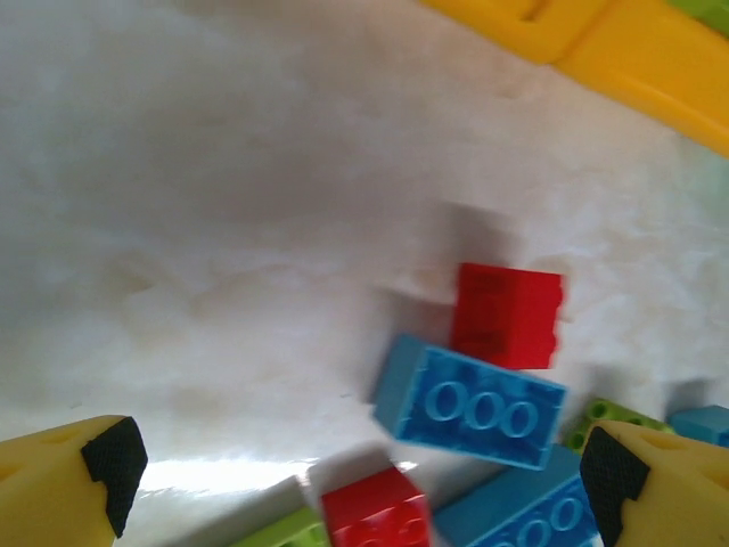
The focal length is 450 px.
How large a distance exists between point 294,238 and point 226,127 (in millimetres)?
39

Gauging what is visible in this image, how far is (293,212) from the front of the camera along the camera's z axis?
0.142 m

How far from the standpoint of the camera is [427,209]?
159 millimetres

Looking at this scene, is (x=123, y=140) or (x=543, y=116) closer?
(x=123, y=140)

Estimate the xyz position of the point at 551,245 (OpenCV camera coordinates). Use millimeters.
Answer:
(79, -13, 181)

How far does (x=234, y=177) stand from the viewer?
135 millimetres

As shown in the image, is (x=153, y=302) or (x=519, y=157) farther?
(x=519, y=157)

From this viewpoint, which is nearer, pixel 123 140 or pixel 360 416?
pixel 123 140

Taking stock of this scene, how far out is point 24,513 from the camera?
6.3 centimetres

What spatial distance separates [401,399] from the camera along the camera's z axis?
5.57 inches

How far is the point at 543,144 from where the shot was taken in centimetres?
17.5

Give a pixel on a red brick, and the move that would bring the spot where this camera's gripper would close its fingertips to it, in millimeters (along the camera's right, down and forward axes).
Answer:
(507, 313), offset (47, -23, 48)

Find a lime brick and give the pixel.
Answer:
(284, 533)

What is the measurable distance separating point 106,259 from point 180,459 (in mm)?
65

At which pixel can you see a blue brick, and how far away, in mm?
(473, 406), 148 mm

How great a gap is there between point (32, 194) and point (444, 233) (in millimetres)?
126

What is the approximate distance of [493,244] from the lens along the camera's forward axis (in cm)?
17.1

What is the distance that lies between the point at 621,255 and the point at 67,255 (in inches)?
8.26

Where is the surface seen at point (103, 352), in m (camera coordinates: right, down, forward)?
(-0.072, 0.021, 0.127)

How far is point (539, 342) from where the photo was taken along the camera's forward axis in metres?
0.145
